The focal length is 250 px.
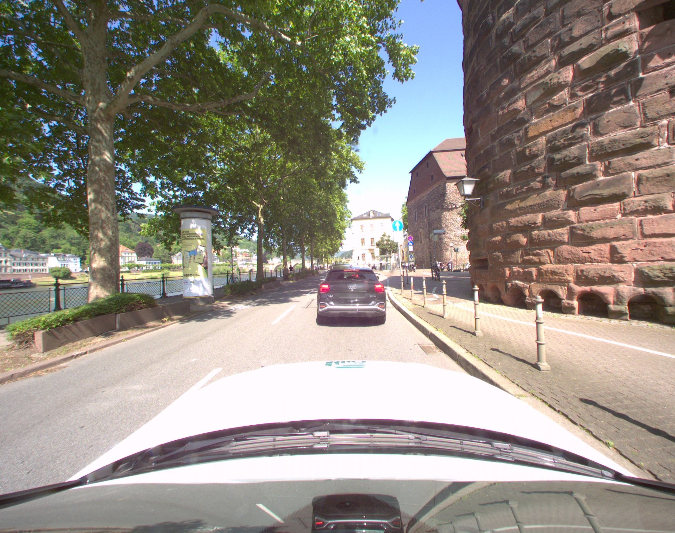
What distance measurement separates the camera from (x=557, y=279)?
5762 millimetres

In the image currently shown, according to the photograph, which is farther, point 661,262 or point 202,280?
point 202,280

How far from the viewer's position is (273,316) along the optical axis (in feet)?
24.9

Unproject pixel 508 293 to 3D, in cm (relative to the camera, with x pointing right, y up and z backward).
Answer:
(458, -77, -693)

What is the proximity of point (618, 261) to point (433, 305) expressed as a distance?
4033 mm

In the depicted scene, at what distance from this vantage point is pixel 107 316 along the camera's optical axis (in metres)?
6.18

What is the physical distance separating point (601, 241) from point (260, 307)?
975 cm

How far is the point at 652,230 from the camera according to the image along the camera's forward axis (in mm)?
4689

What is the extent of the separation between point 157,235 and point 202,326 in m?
17.7

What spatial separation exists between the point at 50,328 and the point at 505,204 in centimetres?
1069

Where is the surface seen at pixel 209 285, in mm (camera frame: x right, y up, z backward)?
(-6031, -941, -11509)

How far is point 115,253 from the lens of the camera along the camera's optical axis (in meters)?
7.24

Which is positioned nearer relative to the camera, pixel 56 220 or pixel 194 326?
pixel 194 326

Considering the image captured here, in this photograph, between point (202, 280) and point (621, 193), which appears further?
point (202, 280)

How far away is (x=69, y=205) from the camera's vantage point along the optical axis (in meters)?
11.6

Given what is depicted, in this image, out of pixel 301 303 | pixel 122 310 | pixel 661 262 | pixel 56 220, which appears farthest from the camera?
pixel 56 220

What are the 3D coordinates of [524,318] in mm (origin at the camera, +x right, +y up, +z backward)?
(3863, -1127, -5363)

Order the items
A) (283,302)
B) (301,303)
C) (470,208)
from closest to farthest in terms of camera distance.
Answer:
(470,208)
(301,303)
(283,302)

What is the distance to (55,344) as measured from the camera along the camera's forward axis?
5093 mm

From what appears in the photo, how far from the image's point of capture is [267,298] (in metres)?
12.8

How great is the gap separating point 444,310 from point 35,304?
12490 millimetres

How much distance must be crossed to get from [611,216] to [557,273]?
1429 mm

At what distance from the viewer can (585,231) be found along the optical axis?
5297mm
